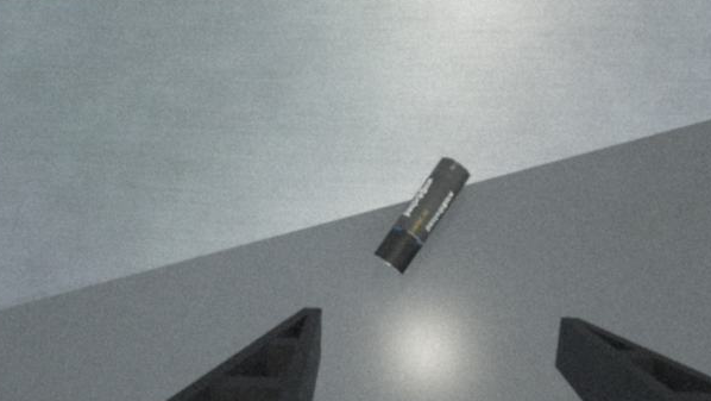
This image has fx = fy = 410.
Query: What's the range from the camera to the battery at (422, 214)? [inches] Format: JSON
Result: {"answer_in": 6.3}
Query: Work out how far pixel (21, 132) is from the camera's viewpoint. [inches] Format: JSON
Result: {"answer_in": 8.4}
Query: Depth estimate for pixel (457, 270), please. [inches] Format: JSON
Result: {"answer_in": 6.5}
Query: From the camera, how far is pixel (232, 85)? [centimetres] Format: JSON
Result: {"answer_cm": 20.6}
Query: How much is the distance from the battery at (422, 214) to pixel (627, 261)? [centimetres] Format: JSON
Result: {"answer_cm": 8.4}
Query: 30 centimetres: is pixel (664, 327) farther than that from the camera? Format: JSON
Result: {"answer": false}
